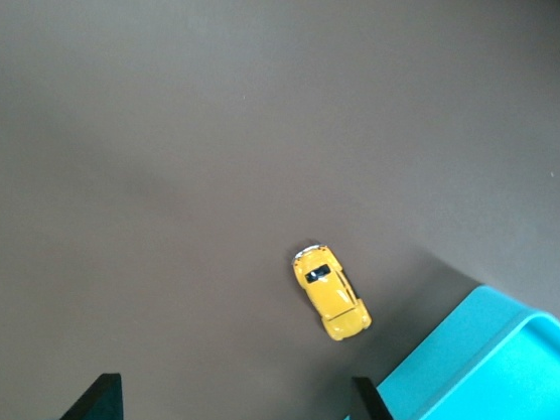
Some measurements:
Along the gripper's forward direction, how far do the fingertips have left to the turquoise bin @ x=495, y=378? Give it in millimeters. Around 255 mm to go.
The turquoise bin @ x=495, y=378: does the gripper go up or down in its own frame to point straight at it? Move the gripper down.
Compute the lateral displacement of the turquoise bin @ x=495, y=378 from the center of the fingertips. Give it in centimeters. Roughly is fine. Should be 27 cm to the right.
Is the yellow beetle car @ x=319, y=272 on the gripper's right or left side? That's right.
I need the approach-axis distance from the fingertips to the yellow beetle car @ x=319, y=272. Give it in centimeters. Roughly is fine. The yellow beetle car @ x=319, y=272: 23 cm.
